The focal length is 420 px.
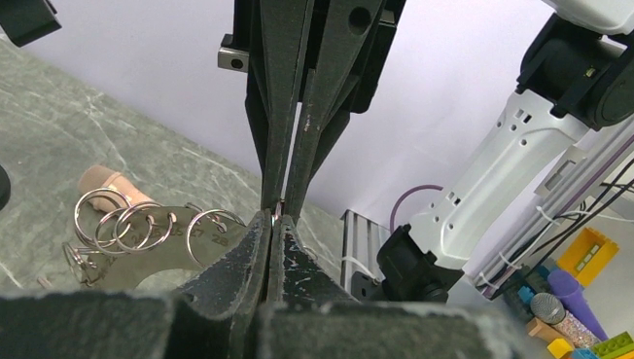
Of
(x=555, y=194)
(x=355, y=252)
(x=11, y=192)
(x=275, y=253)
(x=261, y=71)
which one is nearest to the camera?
(x=275, y=253)

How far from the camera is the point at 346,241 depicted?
71.4cm

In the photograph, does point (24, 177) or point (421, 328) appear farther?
point (24, 177)

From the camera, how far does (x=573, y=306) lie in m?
0.78

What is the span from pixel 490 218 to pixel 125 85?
643mm

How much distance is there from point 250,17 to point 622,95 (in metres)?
0.34

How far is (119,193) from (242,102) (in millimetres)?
327

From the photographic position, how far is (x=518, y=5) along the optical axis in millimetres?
634

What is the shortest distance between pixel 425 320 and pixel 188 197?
592 mm

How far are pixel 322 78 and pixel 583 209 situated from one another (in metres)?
0.75

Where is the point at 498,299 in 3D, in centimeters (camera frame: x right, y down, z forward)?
(34.4, 22.8, 82.1)

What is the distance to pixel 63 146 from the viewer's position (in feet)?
1.77

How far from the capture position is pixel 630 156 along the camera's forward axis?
68.3cm

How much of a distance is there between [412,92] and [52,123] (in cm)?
55.4

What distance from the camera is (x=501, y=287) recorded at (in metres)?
0.80

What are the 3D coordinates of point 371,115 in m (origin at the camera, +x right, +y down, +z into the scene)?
(0.093, -0.111, 0.728)

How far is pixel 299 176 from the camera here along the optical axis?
150 mm

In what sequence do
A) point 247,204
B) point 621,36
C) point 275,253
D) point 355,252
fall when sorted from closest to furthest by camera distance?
point 275,253, point 621,36, point 247,204, point 355,252

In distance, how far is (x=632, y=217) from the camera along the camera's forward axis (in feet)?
2.59

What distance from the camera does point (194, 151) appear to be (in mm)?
706

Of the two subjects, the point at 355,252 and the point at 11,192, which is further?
the point at 355,252

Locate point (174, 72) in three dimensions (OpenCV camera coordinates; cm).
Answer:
(-25.3, -18.9, 72.6)

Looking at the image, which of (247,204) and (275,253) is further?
(247,204)
